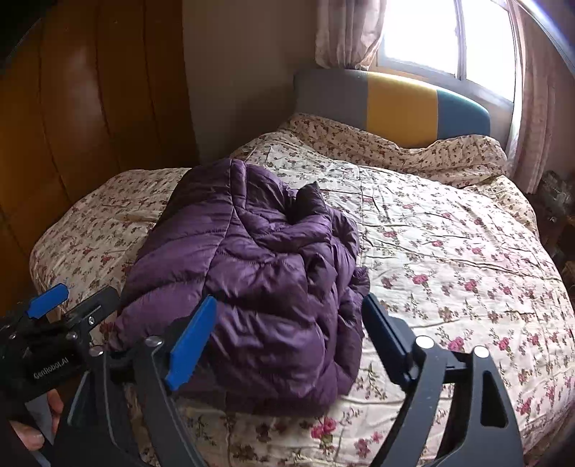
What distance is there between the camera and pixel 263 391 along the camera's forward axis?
4.69 inches

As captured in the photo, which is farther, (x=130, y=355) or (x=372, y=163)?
(x=372, y=163)

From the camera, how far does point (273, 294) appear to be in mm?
145

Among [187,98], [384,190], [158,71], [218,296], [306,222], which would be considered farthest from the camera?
[187,98]

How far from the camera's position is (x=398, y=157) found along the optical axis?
2.912 feet

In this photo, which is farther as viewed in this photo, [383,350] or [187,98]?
[187,98]

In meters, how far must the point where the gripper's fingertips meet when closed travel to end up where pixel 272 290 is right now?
0.020

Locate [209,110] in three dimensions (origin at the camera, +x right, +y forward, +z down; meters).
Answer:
(-0.520, 1.282, -0.904)

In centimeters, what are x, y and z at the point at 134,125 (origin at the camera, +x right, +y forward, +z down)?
(-83.5, 90.3, -64.5)

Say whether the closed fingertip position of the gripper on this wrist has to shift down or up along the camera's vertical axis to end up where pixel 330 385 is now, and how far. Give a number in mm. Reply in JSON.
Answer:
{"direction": "down", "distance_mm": 85}

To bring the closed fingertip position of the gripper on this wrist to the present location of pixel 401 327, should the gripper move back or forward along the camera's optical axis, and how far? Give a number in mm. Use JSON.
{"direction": "back", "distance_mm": 49}

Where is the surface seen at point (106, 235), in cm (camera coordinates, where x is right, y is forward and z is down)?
(-38.1, 36.2, -1.4)

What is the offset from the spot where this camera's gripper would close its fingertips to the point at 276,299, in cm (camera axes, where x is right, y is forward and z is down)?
(-0.7, 1.4, 0.1)

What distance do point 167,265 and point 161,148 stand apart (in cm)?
134.7

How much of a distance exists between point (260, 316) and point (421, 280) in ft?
0.874

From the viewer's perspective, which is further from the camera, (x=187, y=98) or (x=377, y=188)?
(x=187, y=98)

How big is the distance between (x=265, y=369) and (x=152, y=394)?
0.086 meters

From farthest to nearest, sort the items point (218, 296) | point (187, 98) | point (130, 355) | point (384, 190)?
point (187, 98), point (384, 190), point (218, 296), point (130, 355)

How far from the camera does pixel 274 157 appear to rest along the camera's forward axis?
2.410ft

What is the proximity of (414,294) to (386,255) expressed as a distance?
8.3cm

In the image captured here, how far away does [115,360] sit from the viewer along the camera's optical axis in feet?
0.188

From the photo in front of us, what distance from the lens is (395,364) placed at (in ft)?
0.223

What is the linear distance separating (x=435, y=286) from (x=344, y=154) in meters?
0.878

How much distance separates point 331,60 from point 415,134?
615 millimetres

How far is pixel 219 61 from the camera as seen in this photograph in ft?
3.429

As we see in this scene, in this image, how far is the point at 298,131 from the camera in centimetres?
101.4

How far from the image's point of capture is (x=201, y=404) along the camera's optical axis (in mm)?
172
